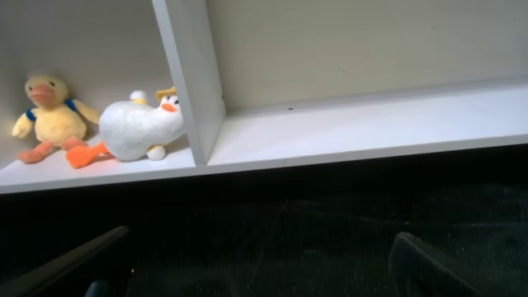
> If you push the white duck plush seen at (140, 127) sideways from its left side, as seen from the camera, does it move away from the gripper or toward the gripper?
Toward the gripper.
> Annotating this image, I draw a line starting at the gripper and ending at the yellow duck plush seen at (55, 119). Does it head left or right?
Left.
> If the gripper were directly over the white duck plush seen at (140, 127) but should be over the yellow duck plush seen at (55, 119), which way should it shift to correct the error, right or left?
Left.
